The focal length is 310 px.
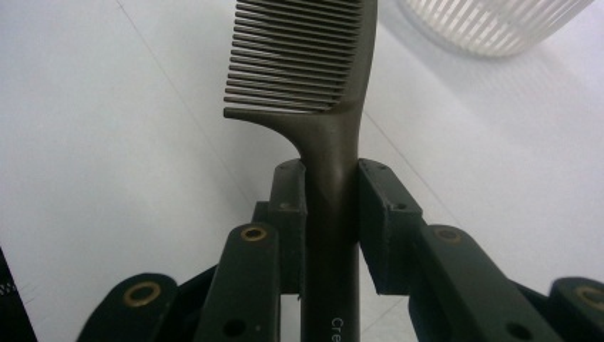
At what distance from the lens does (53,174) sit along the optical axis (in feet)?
0.533

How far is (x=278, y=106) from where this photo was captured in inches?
3.51

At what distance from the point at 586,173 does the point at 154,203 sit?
0.873 ft

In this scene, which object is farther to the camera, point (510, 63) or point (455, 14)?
point (510, 63)

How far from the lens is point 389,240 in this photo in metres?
0.069

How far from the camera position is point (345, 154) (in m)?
0.090

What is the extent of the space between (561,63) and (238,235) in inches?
11.32

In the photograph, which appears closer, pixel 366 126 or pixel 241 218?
pixel 241 218

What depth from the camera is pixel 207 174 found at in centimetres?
17.2

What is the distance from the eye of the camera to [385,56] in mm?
218

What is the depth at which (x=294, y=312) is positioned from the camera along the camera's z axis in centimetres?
14.8

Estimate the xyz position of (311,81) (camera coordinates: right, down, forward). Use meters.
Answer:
(0.003, -0.026, 0.090)

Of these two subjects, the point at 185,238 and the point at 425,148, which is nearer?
the point at 185,238

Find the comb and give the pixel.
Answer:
[314, 79]

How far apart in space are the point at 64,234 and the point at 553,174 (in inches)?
11.20

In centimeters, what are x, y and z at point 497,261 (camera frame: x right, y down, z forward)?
(11.0, 5.1, 17.2)

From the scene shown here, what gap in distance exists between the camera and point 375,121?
0.197m

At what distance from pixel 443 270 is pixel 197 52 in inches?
7.77
